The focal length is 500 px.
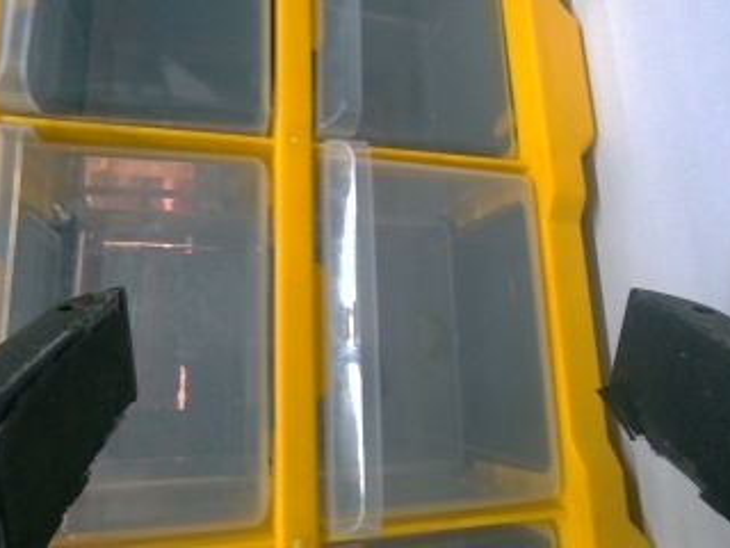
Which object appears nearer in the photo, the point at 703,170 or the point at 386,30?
the point at 703,170

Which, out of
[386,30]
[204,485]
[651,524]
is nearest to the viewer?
[204,485]

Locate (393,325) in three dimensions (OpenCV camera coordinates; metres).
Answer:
(0.009, 0.017, 0.162)

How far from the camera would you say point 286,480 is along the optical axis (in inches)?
5.54

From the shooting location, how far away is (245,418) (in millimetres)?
146

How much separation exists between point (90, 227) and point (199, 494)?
85 millimetres

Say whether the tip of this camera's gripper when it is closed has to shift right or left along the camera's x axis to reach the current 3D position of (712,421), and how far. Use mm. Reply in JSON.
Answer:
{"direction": "right", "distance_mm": 49}

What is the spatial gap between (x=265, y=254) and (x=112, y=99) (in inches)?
2.69

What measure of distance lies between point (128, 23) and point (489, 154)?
135 mm

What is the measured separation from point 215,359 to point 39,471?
0.09 metres

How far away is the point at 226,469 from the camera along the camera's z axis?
5.56 inches

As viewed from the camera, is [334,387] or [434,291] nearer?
[334,387]

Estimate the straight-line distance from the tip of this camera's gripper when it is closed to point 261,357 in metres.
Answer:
0.05

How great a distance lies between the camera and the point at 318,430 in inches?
5.80

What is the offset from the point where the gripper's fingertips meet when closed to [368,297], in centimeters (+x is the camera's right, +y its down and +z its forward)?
(0.0, 0.0, 3.3)

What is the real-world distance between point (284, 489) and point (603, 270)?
0.14 m

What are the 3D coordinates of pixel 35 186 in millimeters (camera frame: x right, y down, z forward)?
(-95, -25, 135)

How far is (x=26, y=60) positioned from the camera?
13.4 cm

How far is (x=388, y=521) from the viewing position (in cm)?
14.8

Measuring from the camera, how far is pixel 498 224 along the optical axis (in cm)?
18.3

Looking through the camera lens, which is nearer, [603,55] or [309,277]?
[309,277]

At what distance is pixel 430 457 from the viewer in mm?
157

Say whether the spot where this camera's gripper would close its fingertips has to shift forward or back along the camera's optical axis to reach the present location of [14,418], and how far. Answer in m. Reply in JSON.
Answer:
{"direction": "back", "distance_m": 0.058}

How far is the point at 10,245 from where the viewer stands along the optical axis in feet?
0.42

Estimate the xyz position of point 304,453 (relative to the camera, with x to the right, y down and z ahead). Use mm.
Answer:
(-18, 52, 143)

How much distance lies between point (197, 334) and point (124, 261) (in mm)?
31

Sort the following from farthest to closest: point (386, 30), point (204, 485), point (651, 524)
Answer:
point (386, 30) > point (651, 524) > point (204, 485)
